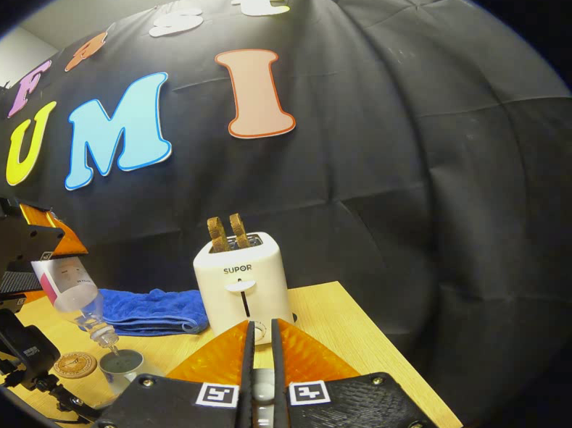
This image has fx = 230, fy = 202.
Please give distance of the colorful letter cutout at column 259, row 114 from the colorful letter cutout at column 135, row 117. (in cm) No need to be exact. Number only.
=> 31
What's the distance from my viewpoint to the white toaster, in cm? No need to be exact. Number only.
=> 28
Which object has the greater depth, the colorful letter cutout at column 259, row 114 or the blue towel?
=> colorful letter cutout
